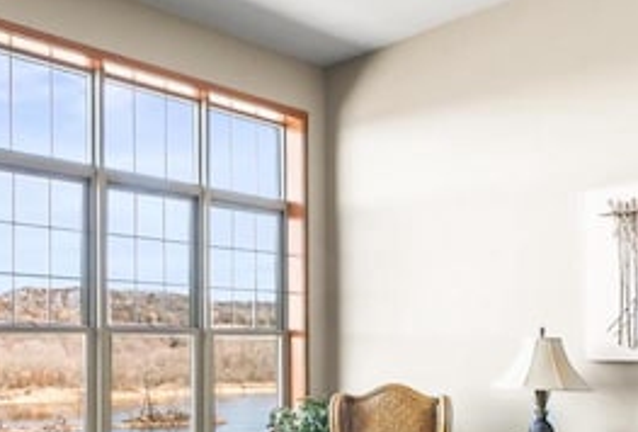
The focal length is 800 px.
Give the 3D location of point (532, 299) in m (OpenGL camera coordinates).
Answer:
(1.20, -0.51, -4.86)

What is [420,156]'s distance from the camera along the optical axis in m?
5.51

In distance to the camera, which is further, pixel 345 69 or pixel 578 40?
pixel 345 69

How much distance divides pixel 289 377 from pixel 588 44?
8.93ft

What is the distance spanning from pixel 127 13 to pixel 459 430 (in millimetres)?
3236

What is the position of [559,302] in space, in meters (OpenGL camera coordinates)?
(1.32, -0.51, -4.76)

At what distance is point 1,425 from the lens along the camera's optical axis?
387 centimetres

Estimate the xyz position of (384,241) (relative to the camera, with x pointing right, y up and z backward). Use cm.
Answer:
(42, -19, -560)

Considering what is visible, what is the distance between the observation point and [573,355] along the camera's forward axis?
465 cm

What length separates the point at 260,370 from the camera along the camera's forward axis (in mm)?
5453

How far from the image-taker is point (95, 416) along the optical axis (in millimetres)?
4338

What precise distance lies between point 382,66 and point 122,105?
1.90 meters

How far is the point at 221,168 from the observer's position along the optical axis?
17.8 feet

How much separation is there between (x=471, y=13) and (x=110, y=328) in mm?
2927

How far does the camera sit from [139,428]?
4.60m

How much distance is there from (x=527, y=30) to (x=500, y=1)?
0.81 ft

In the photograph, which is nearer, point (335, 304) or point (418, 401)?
point (418, 401)

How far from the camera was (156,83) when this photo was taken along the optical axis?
501 centimetres

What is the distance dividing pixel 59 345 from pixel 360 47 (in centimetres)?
293

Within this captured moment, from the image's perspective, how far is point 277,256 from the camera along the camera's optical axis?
5749mm
